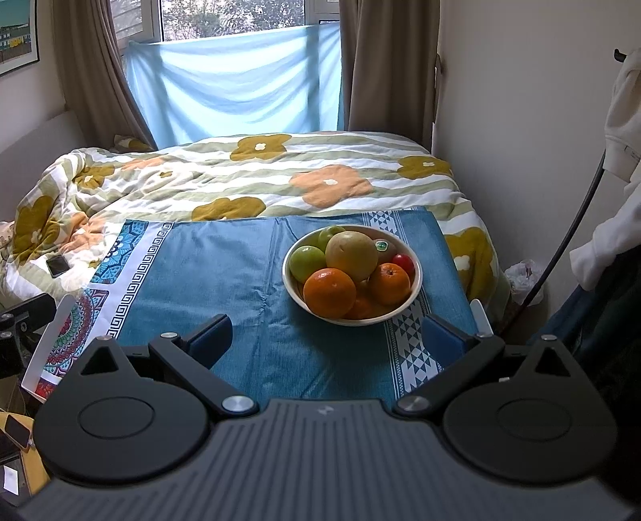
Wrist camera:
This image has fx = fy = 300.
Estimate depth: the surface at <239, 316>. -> Approx. 15.9 inches.
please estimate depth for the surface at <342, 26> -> Approx. 48.8 inches.
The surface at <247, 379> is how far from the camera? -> Approx. 12.9 inches.
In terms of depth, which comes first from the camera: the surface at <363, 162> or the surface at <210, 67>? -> The surface at <363, 162>.
